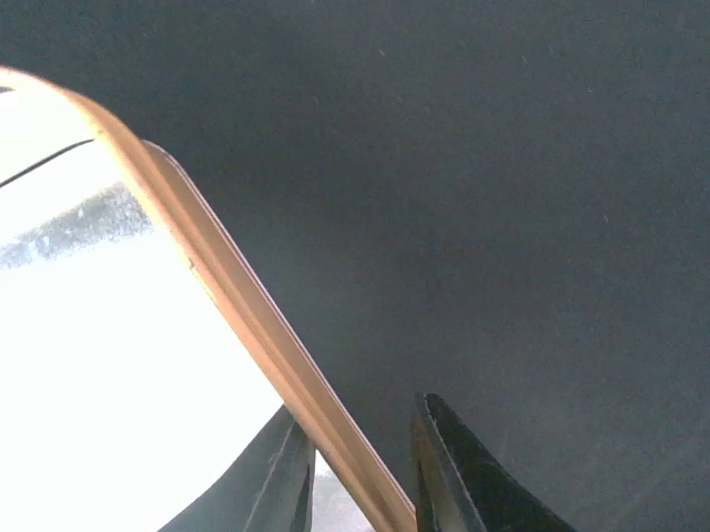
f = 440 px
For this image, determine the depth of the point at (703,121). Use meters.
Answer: 0.147 m
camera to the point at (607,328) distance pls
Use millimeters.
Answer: 148 mm
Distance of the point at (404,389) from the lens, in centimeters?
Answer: 13.5 cm
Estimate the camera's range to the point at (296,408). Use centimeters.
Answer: 7.4 cm
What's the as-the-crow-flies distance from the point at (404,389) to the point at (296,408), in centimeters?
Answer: 6.8 cm
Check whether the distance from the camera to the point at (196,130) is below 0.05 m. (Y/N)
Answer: N
